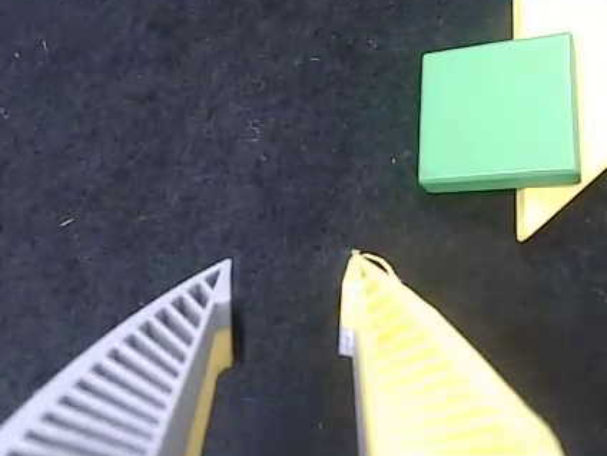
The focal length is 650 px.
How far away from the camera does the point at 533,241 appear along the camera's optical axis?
0.517ft

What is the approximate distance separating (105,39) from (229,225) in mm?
64

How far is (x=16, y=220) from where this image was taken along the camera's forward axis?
16.1cm

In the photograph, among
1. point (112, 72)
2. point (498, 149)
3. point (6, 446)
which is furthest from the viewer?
point (112, 72)

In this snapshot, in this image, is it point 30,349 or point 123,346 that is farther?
point 30,349

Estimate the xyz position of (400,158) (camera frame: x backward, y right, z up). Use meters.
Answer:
(-0.163, 0.024, 0.017)

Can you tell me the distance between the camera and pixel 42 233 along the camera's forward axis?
0.524 feet

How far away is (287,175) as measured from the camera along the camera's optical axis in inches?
6.38

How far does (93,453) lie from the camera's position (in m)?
0.085

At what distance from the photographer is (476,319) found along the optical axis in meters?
0.154

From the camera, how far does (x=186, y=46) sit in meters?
0.172

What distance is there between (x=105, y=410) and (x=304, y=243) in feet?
0.247

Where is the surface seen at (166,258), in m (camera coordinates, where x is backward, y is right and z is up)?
(-0.158, -0.033, -0.007)

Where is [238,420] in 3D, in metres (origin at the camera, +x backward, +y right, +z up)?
(-0.149, -0.015, -0.043)

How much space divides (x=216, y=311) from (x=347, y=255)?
0.152 ft

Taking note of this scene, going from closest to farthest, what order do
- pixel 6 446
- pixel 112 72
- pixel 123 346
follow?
pixel 6 446
pixel 123 346
pixel 112 72

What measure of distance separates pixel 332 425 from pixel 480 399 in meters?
0.060

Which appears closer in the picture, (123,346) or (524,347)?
(123,346)

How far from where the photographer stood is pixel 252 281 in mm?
156

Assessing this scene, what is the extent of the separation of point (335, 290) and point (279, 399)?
2.8cm

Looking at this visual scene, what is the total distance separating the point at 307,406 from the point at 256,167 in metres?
0.058

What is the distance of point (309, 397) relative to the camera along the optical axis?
15.0 cm
